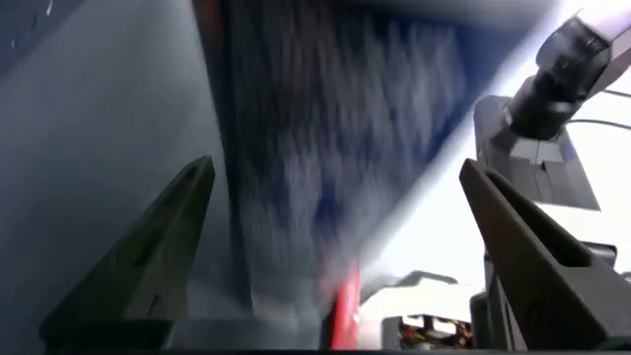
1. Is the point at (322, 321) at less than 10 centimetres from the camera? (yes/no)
no
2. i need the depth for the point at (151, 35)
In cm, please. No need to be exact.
32
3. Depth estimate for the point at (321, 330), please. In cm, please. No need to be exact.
20
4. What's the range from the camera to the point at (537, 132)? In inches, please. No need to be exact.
19
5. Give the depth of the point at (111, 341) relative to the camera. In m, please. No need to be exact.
0.06
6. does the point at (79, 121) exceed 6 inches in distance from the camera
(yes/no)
yes
